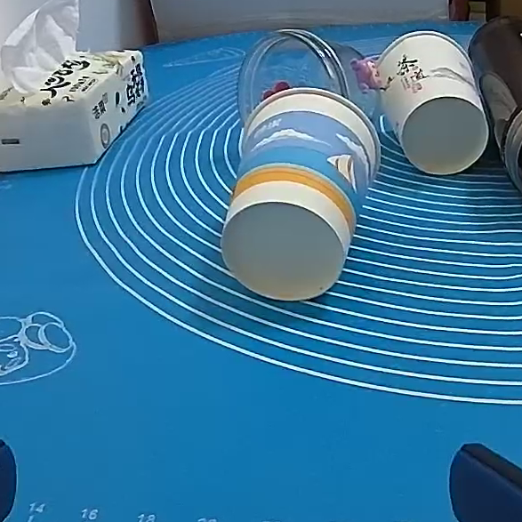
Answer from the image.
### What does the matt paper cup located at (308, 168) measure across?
5.2 cm

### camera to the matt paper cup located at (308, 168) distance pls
26.5 cm

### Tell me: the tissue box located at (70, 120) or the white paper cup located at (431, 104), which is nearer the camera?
The white paper cup

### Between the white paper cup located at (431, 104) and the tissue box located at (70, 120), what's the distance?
23.5 cm

